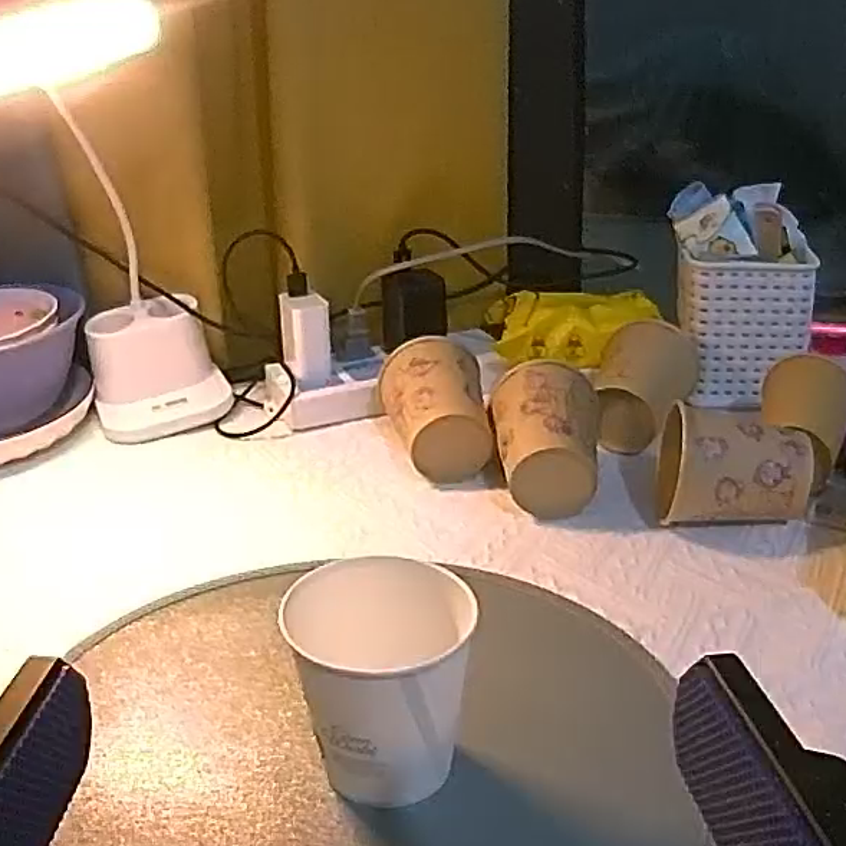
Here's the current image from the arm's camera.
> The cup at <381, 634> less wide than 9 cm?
yes
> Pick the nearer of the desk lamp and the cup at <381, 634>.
the cup
